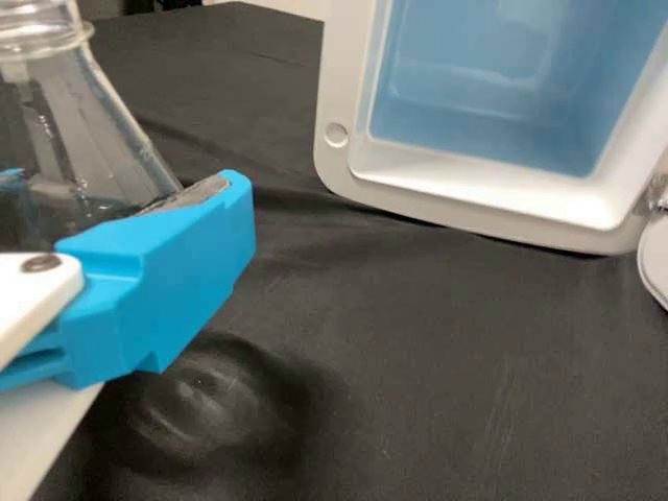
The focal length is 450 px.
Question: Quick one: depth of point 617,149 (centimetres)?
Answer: 37.3 cm

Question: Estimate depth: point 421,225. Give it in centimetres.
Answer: 37.7 cm

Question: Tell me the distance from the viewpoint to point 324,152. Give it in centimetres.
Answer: 37.1 cm

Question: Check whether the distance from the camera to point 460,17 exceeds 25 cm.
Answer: Yep

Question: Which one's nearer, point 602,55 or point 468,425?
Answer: Point 468,425

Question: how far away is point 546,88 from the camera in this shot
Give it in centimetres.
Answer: 48.9 cm

